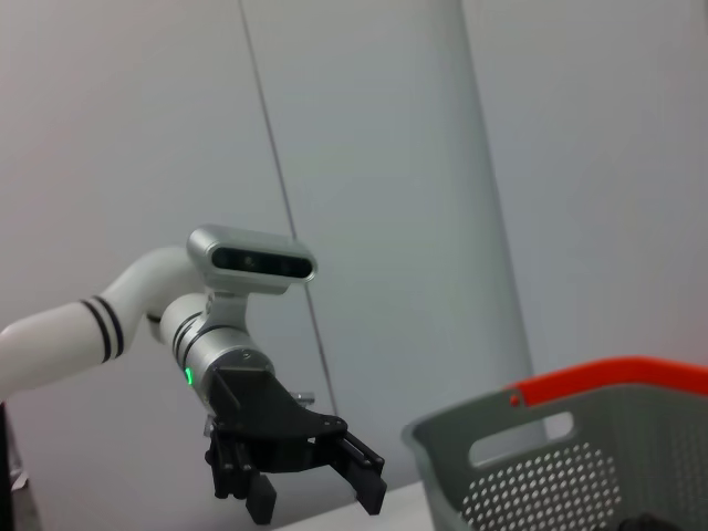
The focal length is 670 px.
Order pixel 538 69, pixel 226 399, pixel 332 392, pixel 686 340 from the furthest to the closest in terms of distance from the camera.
pixel 332 392 → pixel 538 69 → pixel 686 340 → pixel 226 399

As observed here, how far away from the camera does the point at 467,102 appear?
0.883 metres

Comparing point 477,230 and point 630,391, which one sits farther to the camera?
point 477,230

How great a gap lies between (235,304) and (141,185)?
1.121ft

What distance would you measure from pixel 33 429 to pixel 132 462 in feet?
0.407

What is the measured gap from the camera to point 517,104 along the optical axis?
0.797 m

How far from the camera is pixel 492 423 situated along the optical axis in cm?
62.2

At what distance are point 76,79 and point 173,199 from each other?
171 mm

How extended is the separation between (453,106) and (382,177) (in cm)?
13.1

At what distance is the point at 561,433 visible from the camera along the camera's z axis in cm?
92.1

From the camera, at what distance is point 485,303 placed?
36.82 inches

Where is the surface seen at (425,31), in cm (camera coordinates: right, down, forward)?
(8.2, -30.3, 85.5)

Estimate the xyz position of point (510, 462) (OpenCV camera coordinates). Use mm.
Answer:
(140, 180, 629)

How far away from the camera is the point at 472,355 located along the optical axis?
0.943 metres

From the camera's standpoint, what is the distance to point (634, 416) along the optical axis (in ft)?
2.096

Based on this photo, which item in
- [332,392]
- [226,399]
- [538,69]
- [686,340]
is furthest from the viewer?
[332,392]

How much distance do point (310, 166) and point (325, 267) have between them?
13.2cm

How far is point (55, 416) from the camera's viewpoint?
83.0 cm

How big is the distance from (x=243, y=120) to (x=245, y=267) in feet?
1.227

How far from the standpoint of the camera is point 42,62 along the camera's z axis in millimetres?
769

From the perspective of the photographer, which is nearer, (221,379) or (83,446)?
(221,379)

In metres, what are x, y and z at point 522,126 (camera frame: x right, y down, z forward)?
(0.192, -0.170, 0.799)

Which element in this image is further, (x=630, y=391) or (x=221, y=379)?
(x=630, y=391)
